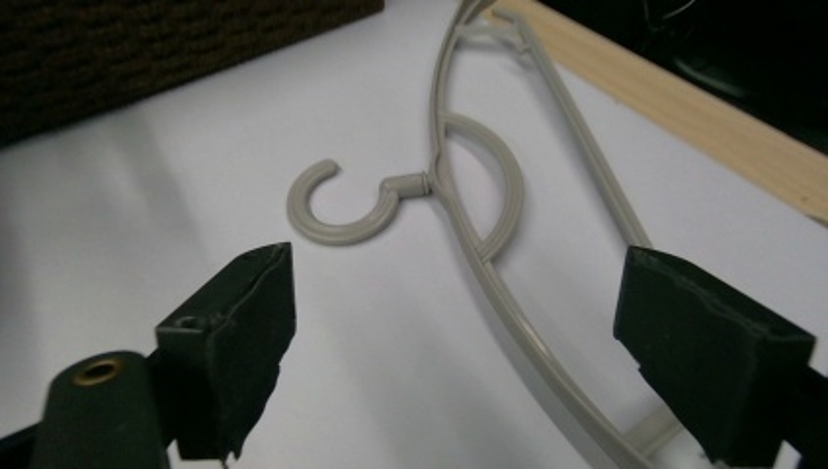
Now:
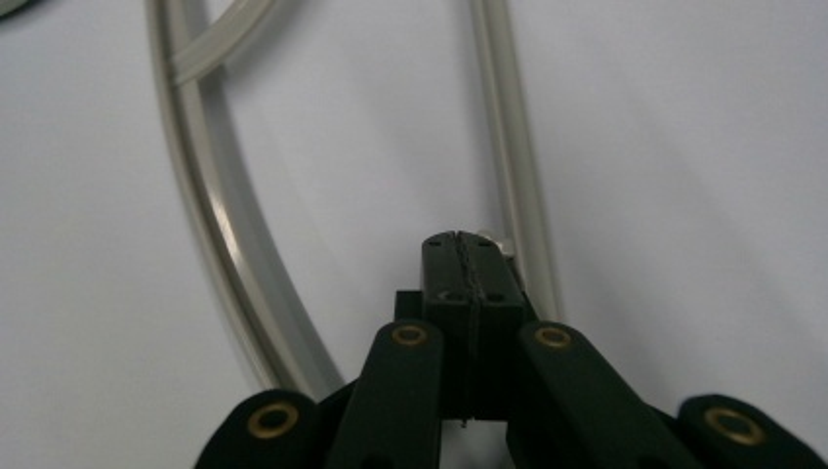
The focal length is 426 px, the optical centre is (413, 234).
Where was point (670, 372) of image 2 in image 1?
out of view
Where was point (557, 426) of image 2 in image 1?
on the gripper
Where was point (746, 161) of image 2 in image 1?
out of view
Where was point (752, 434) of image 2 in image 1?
on the gripper
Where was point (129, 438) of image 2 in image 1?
out of view
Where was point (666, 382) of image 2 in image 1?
out of view
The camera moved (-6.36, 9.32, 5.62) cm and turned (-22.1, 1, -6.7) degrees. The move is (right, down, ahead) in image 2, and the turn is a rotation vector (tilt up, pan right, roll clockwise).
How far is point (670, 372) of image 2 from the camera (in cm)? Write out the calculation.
In image 1: out of view, so can't triangulate
Estimated depth: about 11.0 cm
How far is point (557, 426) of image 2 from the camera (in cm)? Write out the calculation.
In image 1: it moves with the camera, so can't triangulate
Estimated depth: about 5.5 cm
